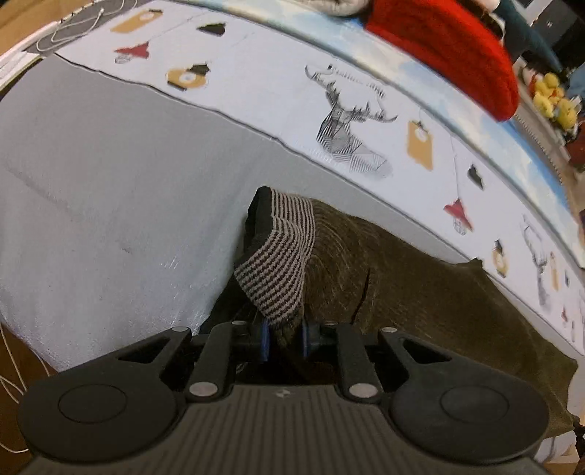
Please identify which of the grey sheet located at (x=109, y=182) and the printed sheet located at (x=277, y=98) is nearest the camera.
Answer: the grey sheet
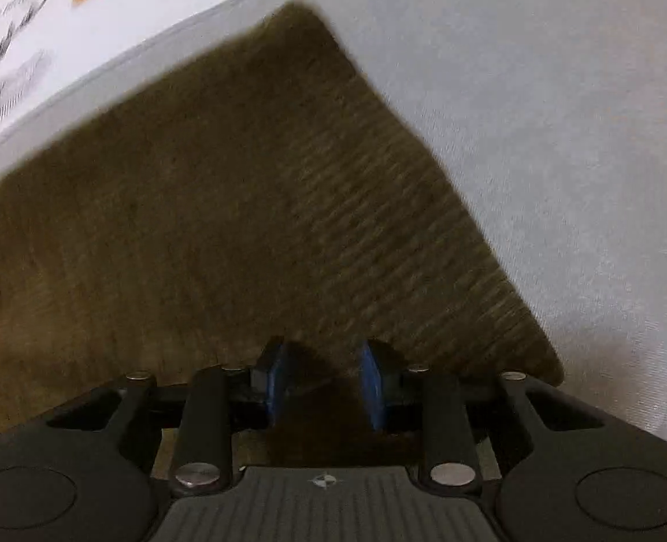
Please identify which of point (x=86, y=19) and point (x=547, y=102) is nearest the camera.
Answer: point (x=547, y=102)
